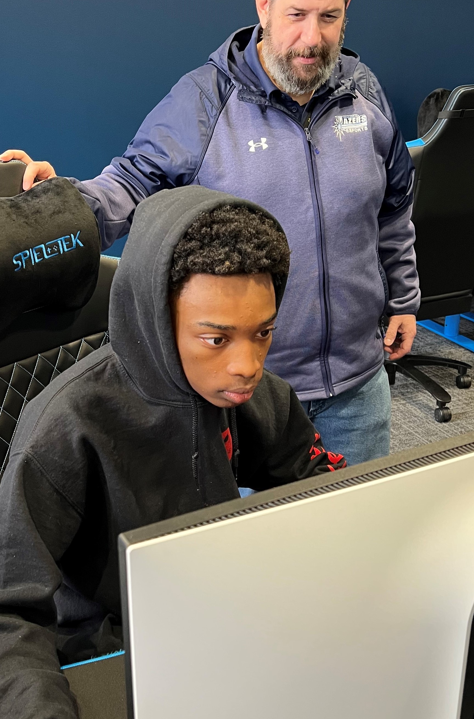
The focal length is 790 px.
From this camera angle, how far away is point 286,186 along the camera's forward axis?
5.33 feet

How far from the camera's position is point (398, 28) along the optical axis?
379 cm

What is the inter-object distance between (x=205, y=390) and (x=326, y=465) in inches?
15.0

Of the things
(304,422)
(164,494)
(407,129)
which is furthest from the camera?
(407,129)

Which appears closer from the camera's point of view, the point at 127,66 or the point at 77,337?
the point at 77,337

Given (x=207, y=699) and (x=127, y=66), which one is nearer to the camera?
(x=207, y=699)

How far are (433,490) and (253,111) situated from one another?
4.11 ft

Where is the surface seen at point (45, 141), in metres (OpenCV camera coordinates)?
(-0.77, -0.88, 3.23)

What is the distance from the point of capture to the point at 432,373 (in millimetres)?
3632

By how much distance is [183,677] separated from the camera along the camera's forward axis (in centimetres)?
51

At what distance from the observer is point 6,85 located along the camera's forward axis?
10.1ft

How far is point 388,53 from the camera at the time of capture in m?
3.81

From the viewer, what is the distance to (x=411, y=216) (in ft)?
9.13

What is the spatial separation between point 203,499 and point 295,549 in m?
0.54

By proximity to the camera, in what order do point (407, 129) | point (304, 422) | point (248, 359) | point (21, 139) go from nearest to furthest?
point (248, 359), point (304, 422), point (21, 139), point (407, 129)

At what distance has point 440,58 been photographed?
155 inches

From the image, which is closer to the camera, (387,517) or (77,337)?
(387,517)

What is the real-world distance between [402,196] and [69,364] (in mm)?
923

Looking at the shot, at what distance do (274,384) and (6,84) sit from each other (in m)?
2.36

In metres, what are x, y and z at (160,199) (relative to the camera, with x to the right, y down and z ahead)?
(-0.09, -0.19, 0.94)

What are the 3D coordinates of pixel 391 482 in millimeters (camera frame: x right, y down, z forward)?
(107, 85, 545)

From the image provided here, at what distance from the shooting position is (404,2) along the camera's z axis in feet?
12.3

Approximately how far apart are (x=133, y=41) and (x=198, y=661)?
10.3 feet
